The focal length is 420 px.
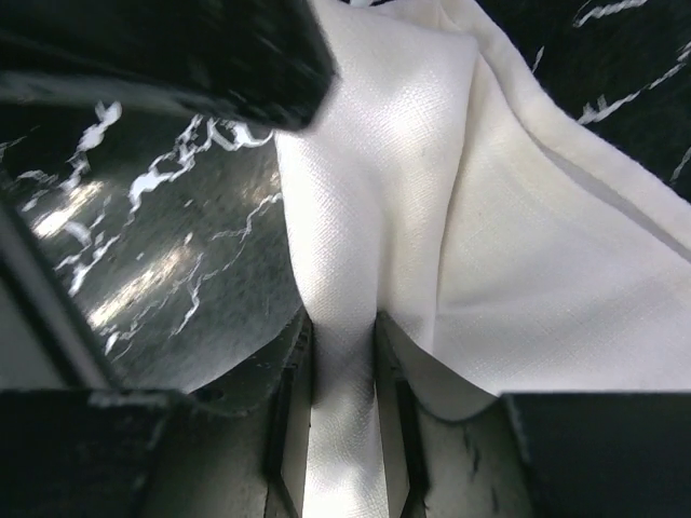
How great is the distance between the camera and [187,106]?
6.4 cm

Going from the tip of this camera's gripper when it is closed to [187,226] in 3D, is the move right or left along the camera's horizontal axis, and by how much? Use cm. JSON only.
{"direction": "left", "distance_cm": 6.8}

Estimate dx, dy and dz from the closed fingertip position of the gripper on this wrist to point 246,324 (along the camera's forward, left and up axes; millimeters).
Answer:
(33, 43, -7)

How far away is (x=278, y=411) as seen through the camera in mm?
71

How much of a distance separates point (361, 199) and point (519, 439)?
3.74 inches

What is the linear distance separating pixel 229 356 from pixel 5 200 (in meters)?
0.147

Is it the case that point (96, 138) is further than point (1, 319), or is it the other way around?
point (1, 319)

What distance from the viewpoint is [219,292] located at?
18.3 cm

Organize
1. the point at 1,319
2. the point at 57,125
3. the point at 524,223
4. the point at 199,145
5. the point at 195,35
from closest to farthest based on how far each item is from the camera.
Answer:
the point at 195,35 < the point at 524,223 < the point at 199,145 < the point at 57,125 < the point at 1,319

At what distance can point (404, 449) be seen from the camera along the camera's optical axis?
0.245 ft

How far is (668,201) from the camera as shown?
12.0cm

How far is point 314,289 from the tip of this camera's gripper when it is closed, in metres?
0.029

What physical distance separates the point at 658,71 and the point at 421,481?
127 mm

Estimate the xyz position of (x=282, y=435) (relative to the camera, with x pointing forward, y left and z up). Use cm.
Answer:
(7.4, 1.2, -3.0)

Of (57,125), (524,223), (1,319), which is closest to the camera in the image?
(524,223)

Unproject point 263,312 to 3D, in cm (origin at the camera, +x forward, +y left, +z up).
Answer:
(17.7, 3.6, -2.0)

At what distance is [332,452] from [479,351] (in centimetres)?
6.1

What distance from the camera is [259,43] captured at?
0.060 m

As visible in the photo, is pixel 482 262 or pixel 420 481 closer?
pixel 420 481

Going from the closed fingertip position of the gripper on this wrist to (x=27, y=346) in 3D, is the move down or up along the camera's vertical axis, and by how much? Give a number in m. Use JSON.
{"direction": "down", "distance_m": 0.027}

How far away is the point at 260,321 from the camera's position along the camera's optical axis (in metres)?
0.179

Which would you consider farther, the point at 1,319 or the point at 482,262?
the point at 1,319

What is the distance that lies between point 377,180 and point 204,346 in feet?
0.389

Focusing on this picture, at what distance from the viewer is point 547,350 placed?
0.141m

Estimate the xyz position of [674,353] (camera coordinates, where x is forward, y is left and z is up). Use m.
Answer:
(0.130, -0.101, -0.028)

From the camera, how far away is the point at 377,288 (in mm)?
133

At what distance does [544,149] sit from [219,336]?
14.8cm
